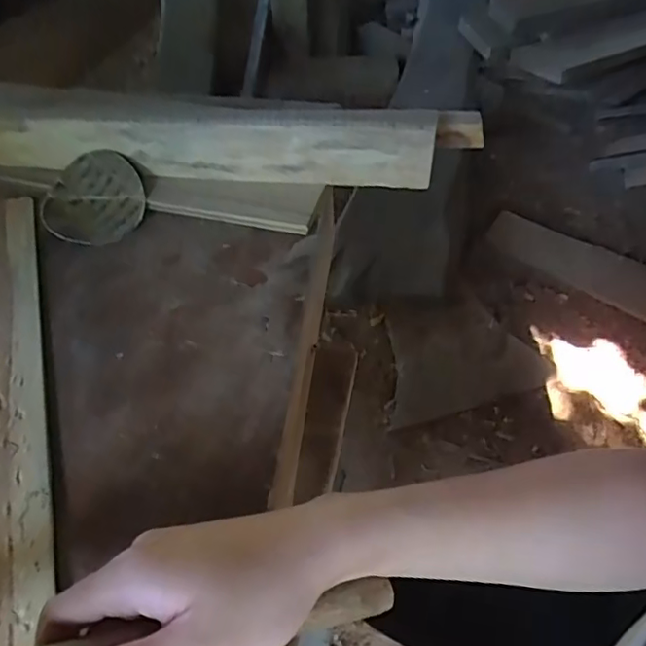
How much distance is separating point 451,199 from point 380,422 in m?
0.609

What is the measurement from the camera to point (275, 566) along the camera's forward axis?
26.5cm

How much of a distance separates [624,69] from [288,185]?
1.336 m

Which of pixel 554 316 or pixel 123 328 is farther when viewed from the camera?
pixel 554 316

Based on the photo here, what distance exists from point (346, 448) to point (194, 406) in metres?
0.744

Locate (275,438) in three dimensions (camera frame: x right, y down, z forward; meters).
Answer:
(-0.031, 0.076, 0.374)

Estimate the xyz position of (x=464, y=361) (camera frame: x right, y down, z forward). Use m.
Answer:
(0.323, 0.088, 1.298)

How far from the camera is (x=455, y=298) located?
130.4 centimetres

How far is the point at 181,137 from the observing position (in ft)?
1.613

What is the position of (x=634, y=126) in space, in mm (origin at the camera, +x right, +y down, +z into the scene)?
(796, -501, 1451)

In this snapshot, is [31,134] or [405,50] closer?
[31,134]

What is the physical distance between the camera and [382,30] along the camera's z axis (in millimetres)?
1577

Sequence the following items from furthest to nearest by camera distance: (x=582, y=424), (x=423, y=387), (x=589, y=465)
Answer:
(x=423, y=387), (x=582, y=424), (x=589, y=465)

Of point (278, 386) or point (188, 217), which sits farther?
point (188, 217)

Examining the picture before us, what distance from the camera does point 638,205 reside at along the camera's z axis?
55.43 inches

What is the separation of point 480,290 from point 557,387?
29.9cm

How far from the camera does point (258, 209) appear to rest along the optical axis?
48.2cm

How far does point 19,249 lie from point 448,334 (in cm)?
98.1

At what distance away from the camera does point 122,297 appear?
1.485 ft

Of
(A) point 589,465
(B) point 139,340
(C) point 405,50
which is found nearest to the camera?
(A) point 589,465

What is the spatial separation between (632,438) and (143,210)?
104.0 centimetres

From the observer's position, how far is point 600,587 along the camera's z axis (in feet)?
1.155

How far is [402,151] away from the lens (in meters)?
0.465
